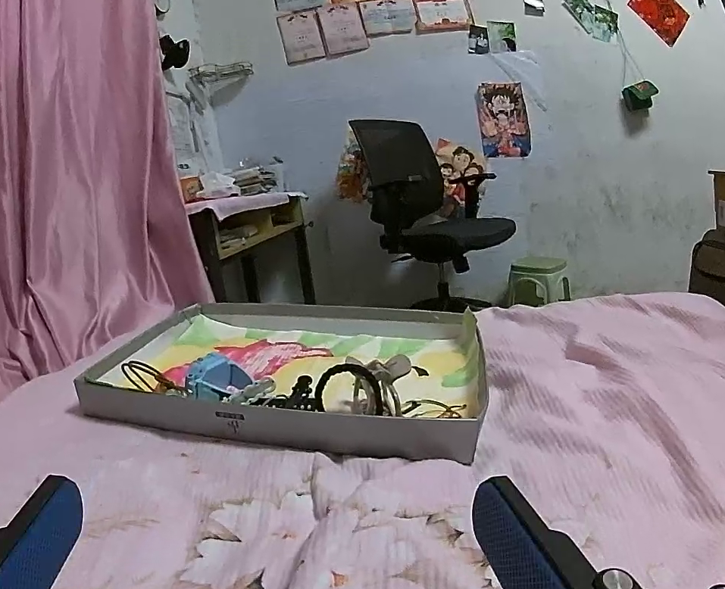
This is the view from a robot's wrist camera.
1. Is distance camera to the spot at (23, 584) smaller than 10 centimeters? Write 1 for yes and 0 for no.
1
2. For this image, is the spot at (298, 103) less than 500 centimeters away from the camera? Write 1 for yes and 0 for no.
1
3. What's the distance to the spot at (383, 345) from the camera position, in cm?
Looks like 51 centimeters.
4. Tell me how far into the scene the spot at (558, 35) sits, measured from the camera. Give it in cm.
I'd say 191 centimeters.
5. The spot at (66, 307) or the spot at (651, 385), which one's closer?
Looks like the spot at (651, 385).
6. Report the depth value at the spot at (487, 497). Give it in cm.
10 centimeters or so.
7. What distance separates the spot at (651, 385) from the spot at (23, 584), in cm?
I'd say 41 centimeters.
